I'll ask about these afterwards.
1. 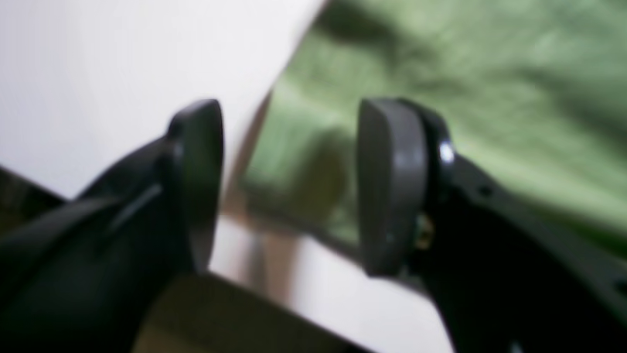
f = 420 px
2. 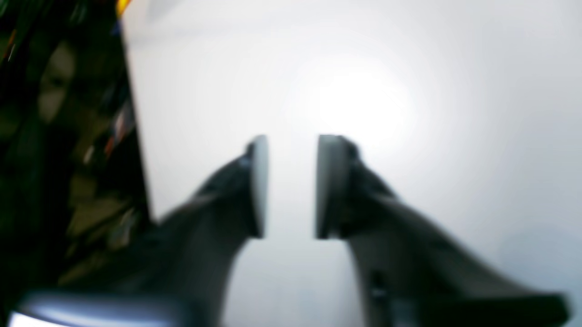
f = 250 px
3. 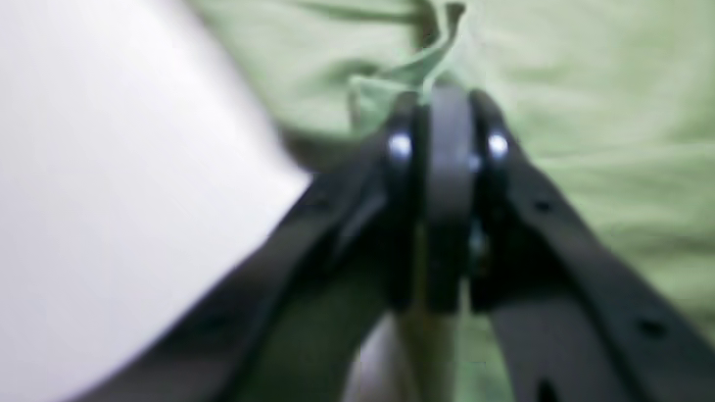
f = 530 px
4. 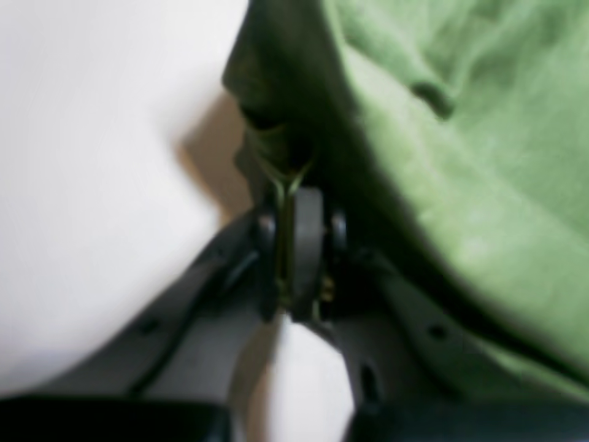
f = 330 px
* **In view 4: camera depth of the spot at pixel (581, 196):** 14.7 cm
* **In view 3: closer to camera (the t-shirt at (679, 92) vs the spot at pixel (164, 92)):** The t-shirt at (679, 92)
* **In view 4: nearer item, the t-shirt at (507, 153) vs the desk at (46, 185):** The desk
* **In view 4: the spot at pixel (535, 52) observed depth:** 14.0 cm
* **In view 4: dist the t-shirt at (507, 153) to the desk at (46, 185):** 18.2 cm
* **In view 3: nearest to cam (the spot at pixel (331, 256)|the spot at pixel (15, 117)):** The spot at pixel (331, 256)
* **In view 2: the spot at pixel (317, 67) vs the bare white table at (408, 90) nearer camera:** The bare white table at (408, 90)
